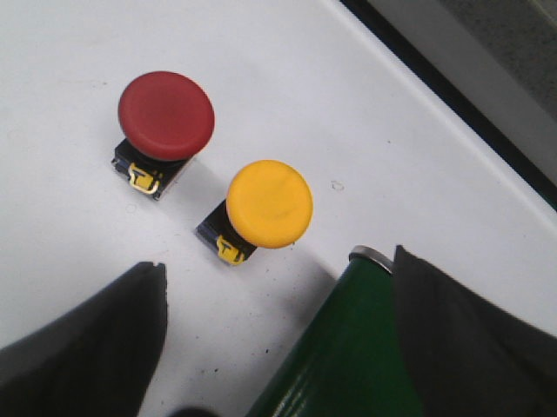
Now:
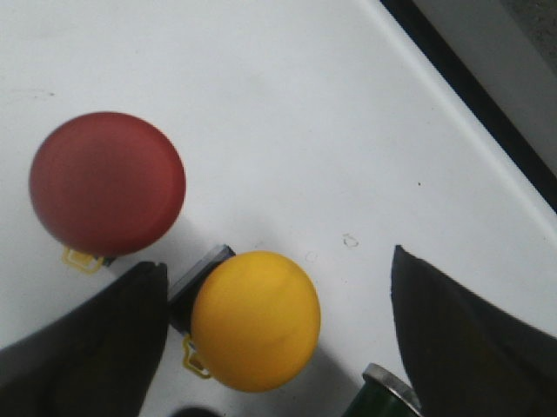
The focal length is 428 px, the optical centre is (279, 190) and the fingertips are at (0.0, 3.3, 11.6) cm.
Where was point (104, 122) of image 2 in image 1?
[163, 76]
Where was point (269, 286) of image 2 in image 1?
[275, 179]
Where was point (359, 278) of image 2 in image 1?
[346, 214]
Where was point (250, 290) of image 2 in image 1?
[262, 182]
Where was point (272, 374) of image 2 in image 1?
[278, 236]
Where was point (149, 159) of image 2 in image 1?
[192, 102]
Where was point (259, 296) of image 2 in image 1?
[268, 186]
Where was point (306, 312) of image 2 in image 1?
[302, 198]
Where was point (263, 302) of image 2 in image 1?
[271, 189]
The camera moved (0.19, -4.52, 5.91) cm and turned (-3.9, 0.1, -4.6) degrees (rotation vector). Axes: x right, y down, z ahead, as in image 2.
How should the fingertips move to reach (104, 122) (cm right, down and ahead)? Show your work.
Same point in image 1: (163, 76)
Lens distortion: small
With the camera's turn undone = (163, 76) rotated by (3.9, -0.1, 4.6) degrees = (171, 35)
Disparity in y = 35 - 122 = -87 px
Pixels from centre = 35 - 190 = -155 px
Depth = (focal length * move down - pixels from centre * move ahead) / disparity = (428 * (-4.52) - (-155) * 5.91) / (-87) = (-1934.56 - (-916.05)) / (-87) = -1018.51 / (-87) = 11.7 cm
Right of the camera = (x - centre x) * depth / focal length = (104 - 279) * 11.7 / 428 = -4.8 cm
Down from the camera = (y - centre y) * depth / focal length = (122 - 190) * 11.7 / 428 = -1.9 cm
From the fingertips = (right, down, depth) - fingertips = (-4.8, -1.9, 11.7) - (0.0, 3.3, 11.6) = (-4.8, -5.2, 0.1) cm
Between the fingers? no
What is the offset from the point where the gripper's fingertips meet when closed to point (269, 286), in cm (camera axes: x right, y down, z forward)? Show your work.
Same point in image 1: (275, 179)
Lens distortion: small
With the camera's turn undone = (275, 179) rotated by (3.9, -0.1, 4.6) degrees = (276, 149)
Disparity in y = 149 - 286 = -137 px
Pixels from centre = 149 - 190 = -41 px
Depth = (focal length * move down - pixels from centre * move ahead) / disparity = (428 * (-4.52) - (-41) * 5.91) / (-137) = (-1934.56 - (-242.31)) / (-137) = -1692.25 / (-137) = 12.4 cm
Right of the camera = (x - centre x) * depth / focal length = (269 - 279) * 12.4 / 428 = -0.3 cm
Down from the camera = (y - centre y) * depth / focal length = (286 - 190) * 12.4 / 428 = 2.8 cm
From the fingertips = (right, down, depth) - fingertips = (-0.3, 2.8, 12.4) - (0.0, 3.3, 11.6) = (-0.3, -0.5, 0.8) cm
Between the fingers? maybe
